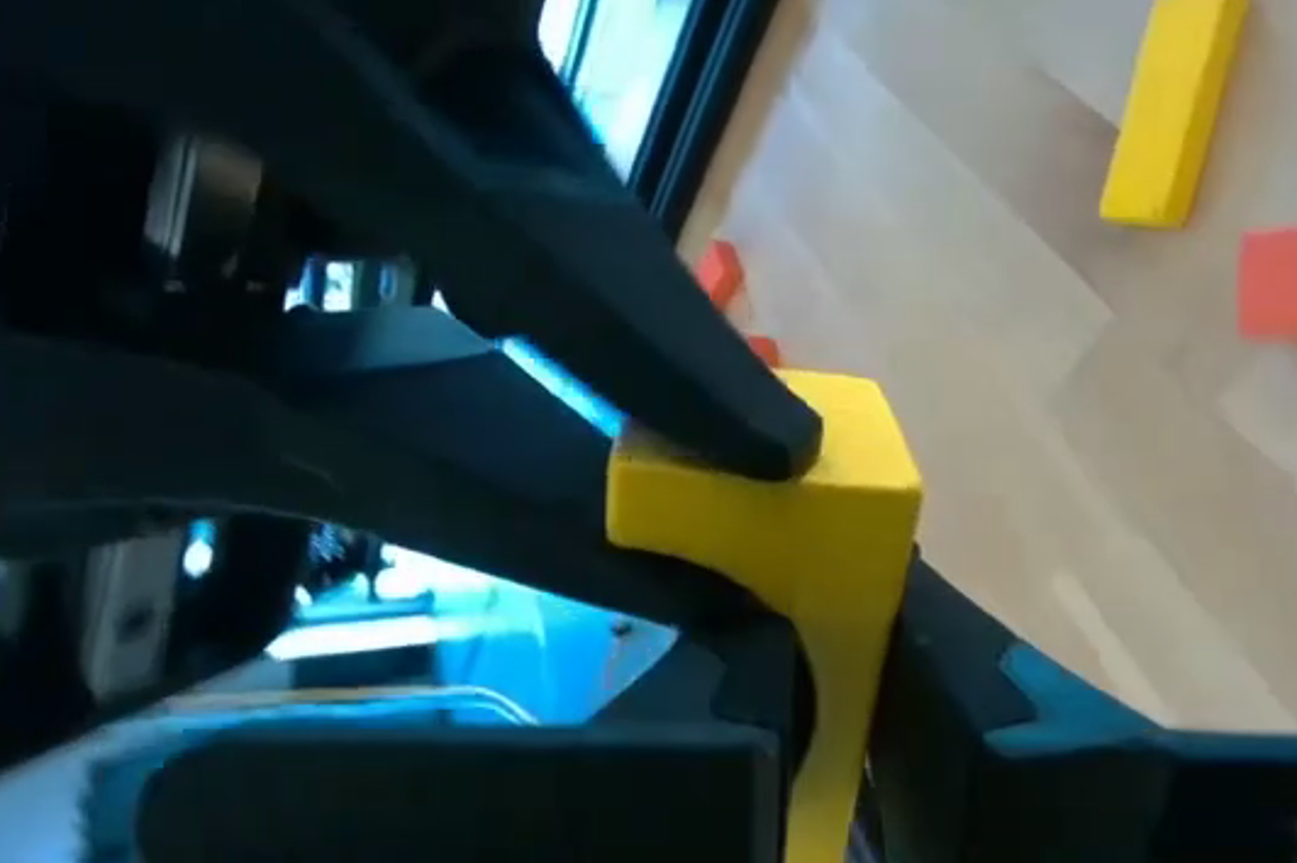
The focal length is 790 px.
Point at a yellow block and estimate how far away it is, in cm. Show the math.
Pixel: (1190, 81)
Edge pixels: (1130, 91), (1215, 115)
Size in the image = √((1215 - 1130)² + (115 - 91)²) = 88 px
Actual size ≈ 2.8 cm
Depth = focal length · actual size / size in the image = 790 · 2.8 / 88 = 25.1 cm
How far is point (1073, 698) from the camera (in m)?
0.062
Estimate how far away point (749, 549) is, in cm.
8.3
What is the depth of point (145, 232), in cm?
8.4
